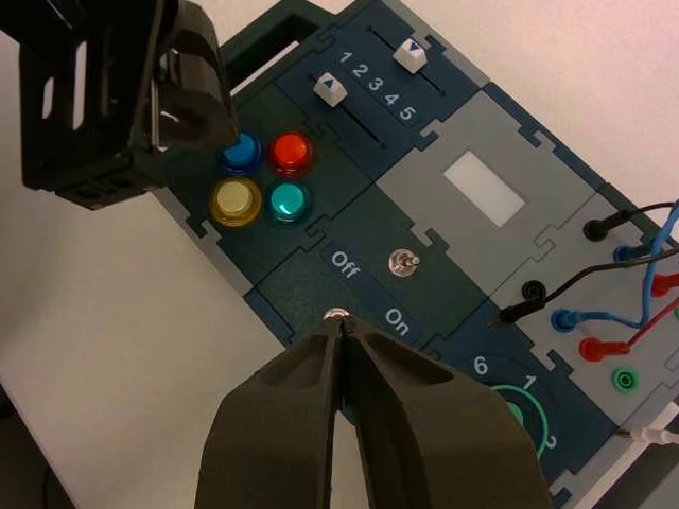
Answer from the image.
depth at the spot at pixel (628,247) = 28.4 cm
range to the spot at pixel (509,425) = 7.4 cm
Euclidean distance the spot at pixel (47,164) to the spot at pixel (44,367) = 25.7 cm
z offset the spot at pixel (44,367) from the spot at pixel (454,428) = 26.5 cm
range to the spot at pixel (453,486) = 7.0 cm
